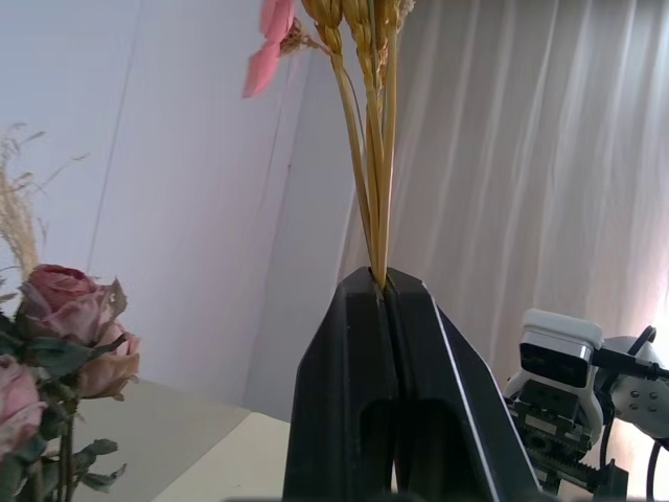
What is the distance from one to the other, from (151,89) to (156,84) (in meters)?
0.018

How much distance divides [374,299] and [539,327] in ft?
0.738

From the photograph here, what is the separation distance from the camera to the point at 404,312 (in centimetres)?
7.2

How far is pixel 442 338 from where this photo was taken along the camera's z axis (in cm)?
6.9

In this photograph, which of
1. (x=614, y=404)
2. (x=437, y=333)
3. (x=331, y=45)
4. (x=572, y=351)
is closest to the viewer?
(x=437, y=333)

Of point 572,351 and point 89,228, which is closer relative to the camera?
point 572,351

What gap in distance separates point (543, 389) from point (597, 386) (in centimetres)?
5.9

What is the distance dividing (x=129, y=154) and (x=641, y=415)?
90.1 cm

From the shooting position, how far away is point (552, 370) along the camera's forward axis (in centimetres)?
26.0

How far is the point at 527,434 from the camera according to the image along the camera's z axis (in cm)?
26.5

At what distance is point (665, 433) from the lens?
0.298 m

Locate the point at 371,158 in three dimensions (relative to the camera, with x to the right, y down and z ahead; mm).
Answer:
(8, -20, 85)

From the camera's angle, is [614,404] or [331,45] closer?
[331,45]

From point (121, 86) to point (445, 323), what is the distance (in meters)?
0.909

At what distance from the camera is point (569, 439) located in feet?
0.821

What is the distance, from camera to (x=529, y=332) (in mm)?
261

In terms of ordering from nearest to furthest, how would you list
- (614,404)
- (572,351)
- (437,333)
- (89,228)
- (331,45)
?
(437,333) < (331,45) < (572,351) < (614,404) < (89,228)

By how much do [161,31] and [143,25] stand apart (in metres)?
0.044

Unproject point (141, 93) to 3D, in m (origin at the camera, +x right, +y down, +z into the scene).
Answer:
(-0.395, -0.330, 0.838)

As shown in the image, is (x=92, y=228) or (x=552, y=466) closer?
(x=552, y=466)

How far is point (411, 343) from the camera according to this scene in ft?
0.217

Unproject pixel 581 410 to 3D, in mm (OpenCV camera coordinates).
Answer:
(158, 100, 258)

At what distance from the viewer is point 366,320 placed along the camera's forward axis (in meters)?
0.070
